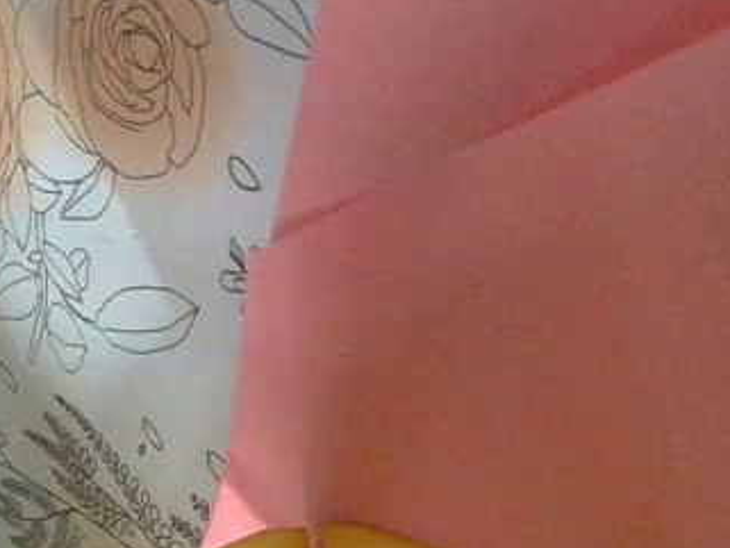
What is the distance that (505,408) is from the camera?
7.4 cm

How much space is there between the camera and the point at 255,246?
90mm

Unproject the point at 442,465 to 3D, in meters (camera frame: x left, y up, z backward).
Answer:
(-0.007, -0.017, -0.080)

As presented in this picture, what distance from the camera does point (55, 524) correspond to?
0.442 feet

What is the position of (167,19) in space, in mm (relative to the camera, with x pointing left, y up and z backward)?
(20, 26, -89)

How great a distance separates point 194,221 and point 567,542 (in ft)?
0.160

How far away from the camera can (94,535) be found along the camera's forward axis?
12.8 cm

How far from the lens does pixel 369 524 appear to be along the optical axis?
0.088 meters

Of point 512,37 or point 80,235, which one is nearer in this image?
point 512,37

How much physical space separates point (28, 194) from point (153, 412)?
0.033 metres

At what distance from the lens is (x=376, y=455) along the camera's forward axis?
0.279ft

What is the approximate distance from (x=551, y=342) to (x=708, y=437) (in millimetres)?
13

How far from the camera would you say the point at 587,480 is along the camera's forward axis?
2.80 inches

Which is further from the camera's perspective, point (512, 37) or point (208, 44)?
point (208, 44)

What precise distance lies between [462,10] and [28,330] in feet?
0.277

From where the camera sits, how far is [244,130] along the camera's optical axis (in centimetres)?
8.6

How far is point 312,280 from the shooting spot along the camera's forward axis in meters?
0.084

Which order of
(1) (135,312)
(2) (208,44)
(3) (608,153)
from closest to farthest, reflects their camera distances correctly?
(3) (608,153) → (2) (208,44) → (1) (135,312)

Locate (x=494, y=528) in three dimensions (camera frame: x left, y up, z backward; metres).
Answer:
(-0.011, -0.022, -0.078)

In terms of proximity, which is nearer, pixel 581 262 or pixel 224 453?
pixel 581 262

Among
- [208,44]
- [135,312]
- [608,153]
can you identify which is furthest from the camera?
[135,312]

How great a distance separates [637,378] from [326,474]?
0.036 meters
